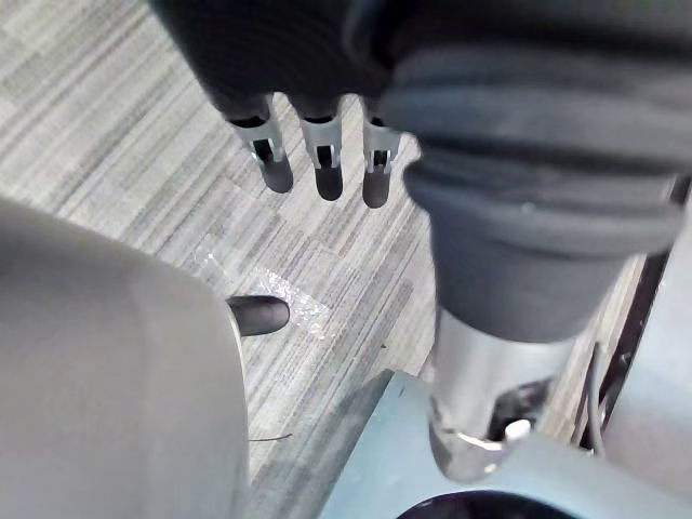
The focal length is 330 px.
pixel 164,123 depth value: 56cm
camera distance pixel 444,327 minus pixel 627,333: -78cm
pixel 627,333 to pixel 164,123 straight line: 115cm
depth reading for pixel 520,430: 7cm
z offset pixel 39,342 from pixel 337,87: 7cm
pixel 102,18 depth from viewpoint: 56cm
